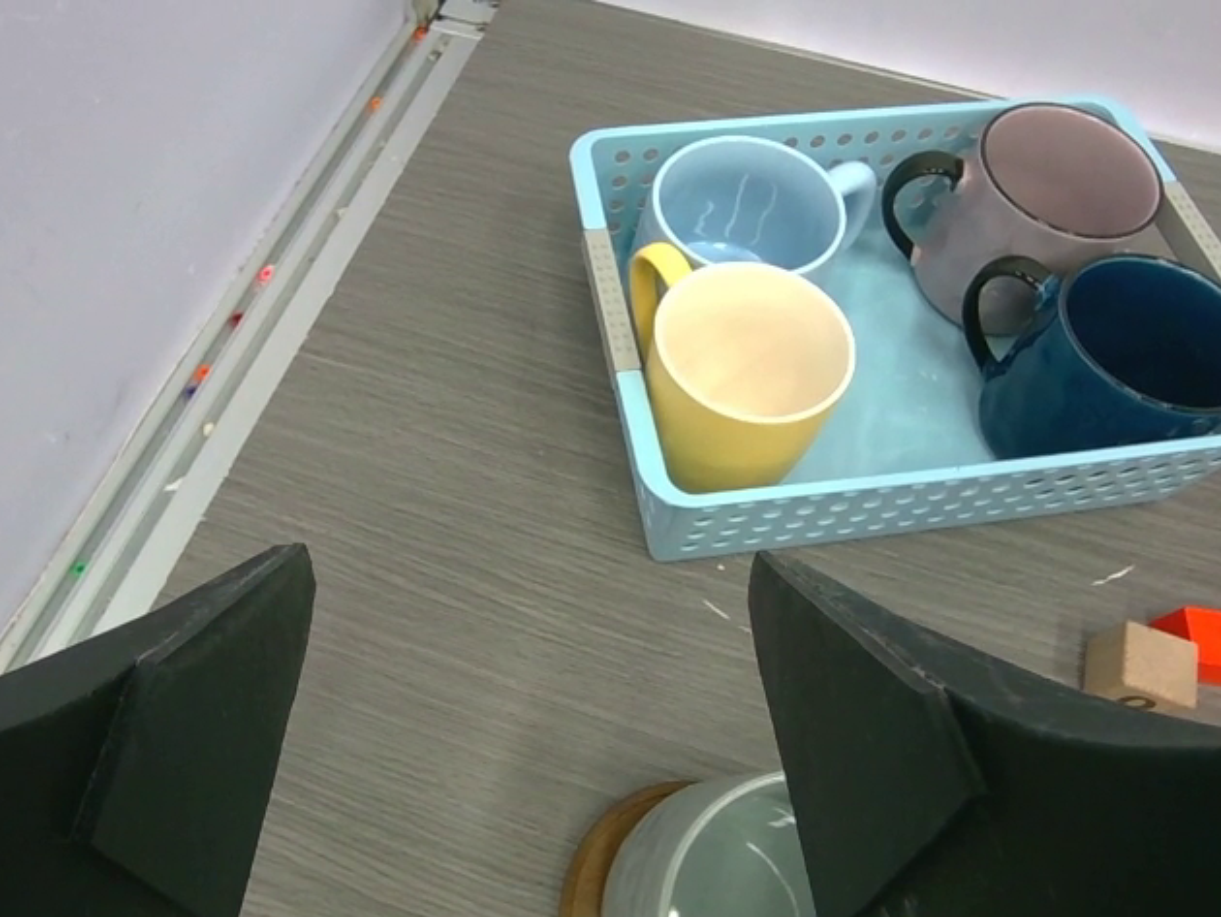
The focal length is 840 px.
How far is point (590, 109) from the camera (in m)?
0.544
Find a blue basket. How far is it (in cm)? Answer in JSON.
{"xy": [871, 495], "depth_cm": 33.7}
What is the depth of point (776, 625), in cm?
13.5
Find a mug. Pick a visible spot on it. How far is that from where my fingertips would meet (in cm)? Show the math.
Where the fingertips would meet: at (524, 571), depth ~ 14.9 cm
Mug: at (745, 338), depth ~ 34.1 cm
Ahead = object depth - fingertip depth = 34.1 - 14.9 = 19.2 cm
Right of the fingertips ~ 8.6 cm
Down from the fingertips ~ -7.1 cm
Distance = sqrt(ahead**2 + right**2 + down**2) = sqrt(19.2**2 + 8.6**2 + (-7.1)**2) = 22.2 cm
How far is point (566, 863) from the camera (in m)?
0.336
